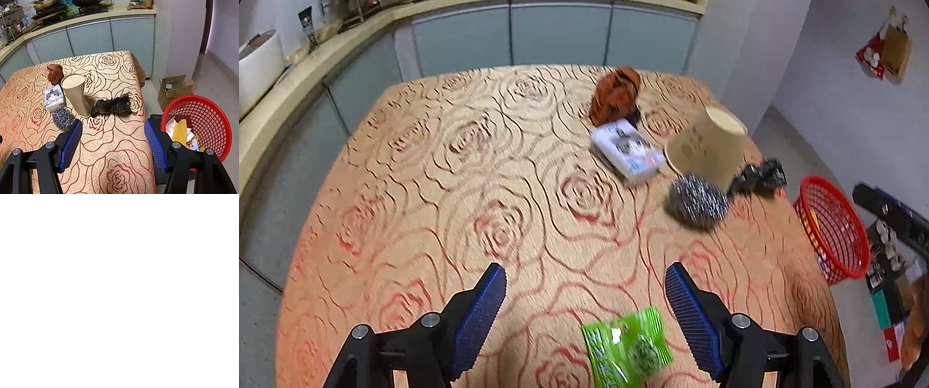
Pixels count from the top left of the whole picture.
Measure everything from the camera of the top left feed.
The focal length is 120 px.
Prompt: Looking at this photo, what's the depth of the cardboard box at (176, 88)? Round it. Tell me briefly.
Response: About 35 inches.

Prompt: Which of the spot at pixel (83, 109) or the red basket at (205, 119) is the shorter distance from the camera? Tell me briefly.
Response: The spot at pixel (83, 109) is the nearer one.

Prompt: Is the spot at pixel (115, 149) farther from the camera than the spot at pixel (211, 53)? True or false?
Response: false

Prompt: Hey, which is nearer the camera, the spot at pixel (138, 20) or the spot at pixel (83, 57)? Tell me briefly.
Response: The spot at pixel (83, 57) sits closer.

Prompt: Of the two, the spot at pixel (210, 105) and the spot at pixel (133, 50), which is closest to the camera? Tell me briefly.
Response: the spot at pixel (210, 105)

